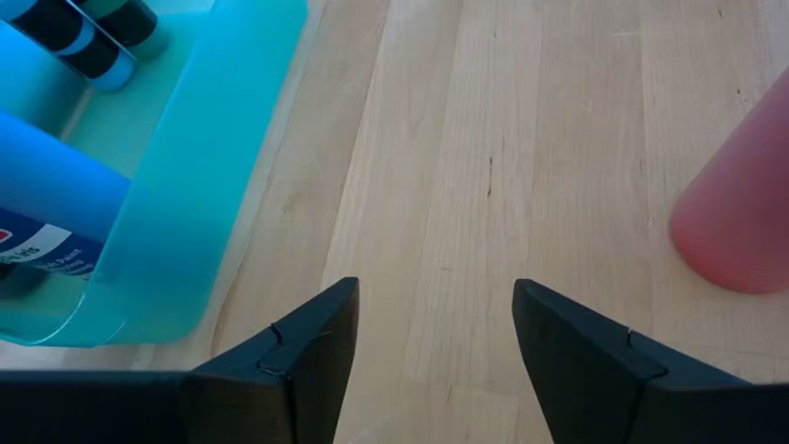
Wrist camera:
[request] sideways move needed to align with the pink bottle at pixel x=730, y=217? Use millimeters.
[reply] Looks like 94 millimeters right.
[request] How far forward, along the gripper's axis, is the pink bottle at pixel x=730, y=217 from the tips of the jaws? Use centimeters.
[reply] 2.1 centimeters along the approach axis.
